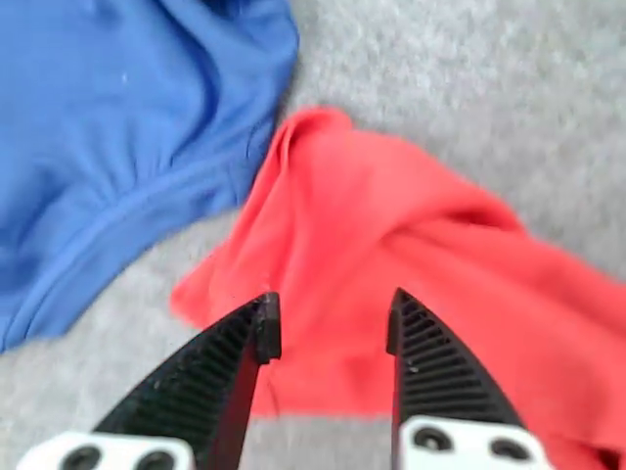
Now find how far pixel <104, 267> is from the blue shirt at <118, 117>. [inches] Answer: About 2.5 inches
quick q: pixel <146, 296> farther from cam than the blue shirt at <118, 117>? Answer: Yes
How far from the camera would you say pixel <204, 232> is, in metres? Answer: About 0.186 metres
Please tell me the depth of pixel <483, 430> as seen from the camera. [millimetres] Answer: About 74 millimetres
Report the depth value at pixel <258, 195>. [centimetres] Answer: About 17.0 centimetres
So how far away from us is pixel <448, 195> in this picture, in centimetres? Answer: About 15.9 centimetres
